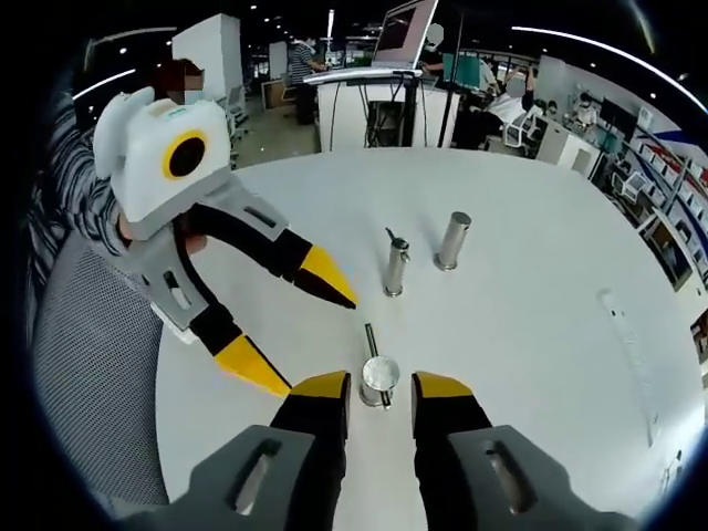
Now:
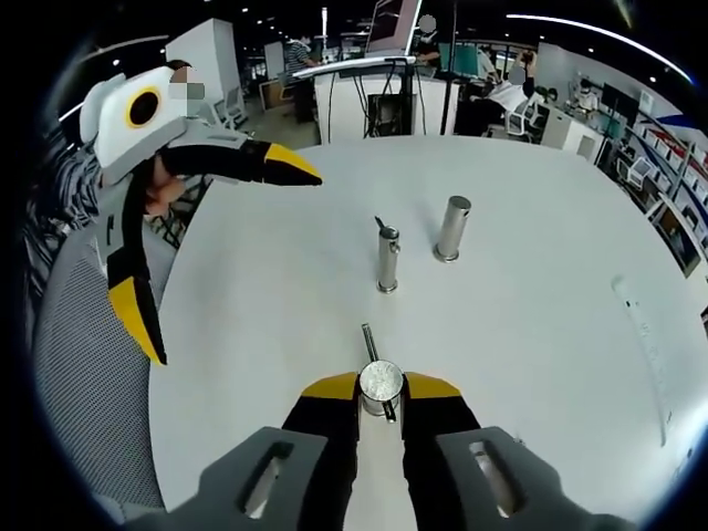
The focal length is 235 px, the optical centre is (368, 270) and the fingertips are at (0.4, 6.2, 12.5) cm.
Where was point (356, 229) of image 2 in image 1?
[363, 236]
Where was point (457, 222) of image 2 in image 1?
[458, 236]
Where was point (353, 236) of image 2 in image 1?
[361, 243]
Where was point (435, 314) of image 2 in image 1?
[435, 317]
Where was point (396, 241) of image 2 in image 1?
[406, 251]
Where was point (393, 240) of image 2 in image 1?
[403, 250]
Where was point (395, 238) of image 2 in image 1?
[405, 248]
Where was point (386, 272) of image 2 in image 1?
[393, 278]
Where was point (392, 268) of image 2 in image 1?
[399, 274]
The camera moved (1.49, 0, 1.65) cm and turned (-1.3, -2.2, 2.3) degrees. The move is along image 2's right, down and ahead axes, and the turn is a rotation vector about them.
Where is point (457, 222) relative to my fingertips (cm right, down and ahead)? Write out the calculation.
Same point in image 1: (458, 236)
Lens distortion: small
Corrected for the turn = (458, 236) rotated by (1.3, 2.2, -2.3) degrees = (467, 226)
Parallax in x = 467 - 457 = 10 px
Pixels from centre = 467 - 368 = 99 px
Depth = (focal length × move right - pixels from centre × move ahead) / parallax = (235 × 1.49 - 99 × 1.65) / 10 = (350.15 - 163.35) / 10 = 186.8 / 10 = 18.7 cm
Right of the camera ≈ 7.6 cm
Down from the camera ≈ -4.1 cm
Offset = (right, down, depth) - fingertips = (7.6, -4.1, 18.7) - (0.4, 6.2, 12.5) = (7.2, -10.3, 6.2) cm
Between the fingers? no
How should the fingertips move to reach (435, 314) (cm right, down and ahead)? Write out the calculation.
Same point in image 1: (435, 317)
Lens distortion: too large to triangulate
Estimated depth ≈ 18.5 cm
Right of the camera ≈ 5.5 cm
Down from the camera ≈ 3.6 cm
Offset = (right, down, depth) - fingertips = (5.5, 3.6, 18.5) - (0.4, 6.2, 12.5) = (5.1, -2.6, 6.0) cm
Between the fingers? no
